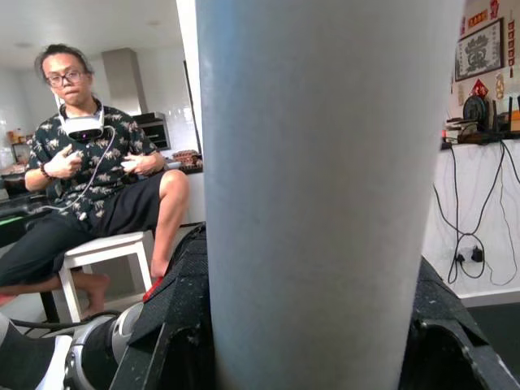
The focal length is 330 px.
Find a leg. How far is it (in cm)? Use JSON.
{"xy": [317, 196], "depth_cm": 5.0}
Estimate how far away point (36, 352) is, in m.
0.303
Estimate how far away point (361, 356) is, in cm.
5.5
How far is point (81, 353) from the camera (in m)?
0.272
